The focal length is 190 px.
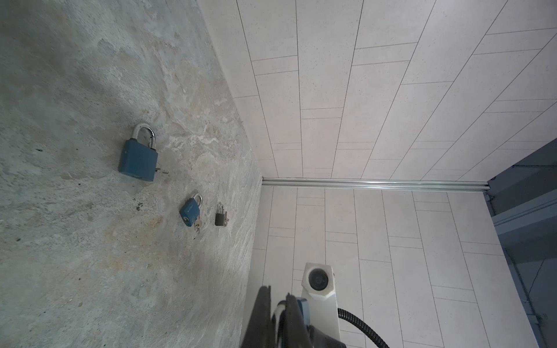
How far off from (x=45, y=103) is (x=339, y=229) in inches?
34.57

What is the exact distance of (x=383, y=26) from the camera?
1.352ft

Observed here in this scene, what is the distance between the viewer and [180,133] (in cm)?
34.8

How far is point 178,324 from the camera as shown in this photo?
0.354 m

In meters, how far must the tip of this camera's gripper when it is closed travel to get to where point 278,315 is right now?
0.017

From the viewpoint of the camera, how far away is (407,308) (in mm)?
690

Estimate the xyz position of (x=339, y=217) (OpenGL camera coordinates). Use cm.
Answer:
(31.6, -13.5, -87.0)

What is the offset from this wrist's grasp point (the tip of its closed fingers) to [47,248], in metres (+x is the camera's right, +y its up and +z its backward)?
(-0.197, -0.001, -0.079)

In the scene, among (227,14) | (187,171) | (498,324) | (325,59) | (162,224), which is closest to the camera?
(162,224)

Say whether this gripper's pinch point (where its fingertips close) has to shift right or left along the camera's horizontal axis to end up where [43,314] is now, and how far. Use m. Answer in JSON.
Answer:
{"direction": "left", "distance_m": 0.198}

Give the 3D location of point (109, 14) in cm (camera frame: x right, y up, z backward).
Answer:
(-18.2, 18.5, -22.3)

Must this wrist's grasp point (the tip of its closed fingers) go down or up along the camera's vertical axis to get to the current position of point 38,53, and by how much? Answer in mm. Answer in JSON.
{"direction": "up", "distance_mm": 157}

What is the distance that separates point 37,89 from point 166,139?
0.153 metres

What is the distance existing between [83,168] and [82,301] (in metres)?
0.130

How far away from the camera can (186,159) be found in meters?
0.366

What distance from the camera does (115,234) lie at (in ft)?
0.772

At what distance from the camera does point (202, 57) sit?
0.411m

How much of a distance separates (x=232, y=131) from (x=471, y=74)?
1.987ft

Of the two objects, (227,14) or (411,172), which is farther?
(411,172)

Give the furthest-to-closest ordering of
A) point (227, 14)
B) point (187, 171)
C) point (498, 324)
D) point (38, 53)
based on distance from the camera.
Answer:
point (498, 324)
point (227, 14)
point (187, 171)
point (38, 53)

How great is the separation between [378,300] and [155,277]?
0.759 meters

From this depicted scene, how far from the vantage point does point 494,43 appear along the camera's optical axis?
1.326 feet

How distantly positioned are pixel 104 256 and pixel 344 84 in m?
0.601

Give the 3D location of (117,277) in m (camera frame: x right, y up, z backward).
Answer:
(-0.185, -0.104, -0.238)

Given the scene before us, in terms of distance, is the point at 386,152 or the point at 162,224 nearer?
the point at 162,224

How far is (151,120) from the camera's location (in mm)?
285

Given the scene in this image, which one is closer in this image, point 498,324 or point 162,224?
point 162,224
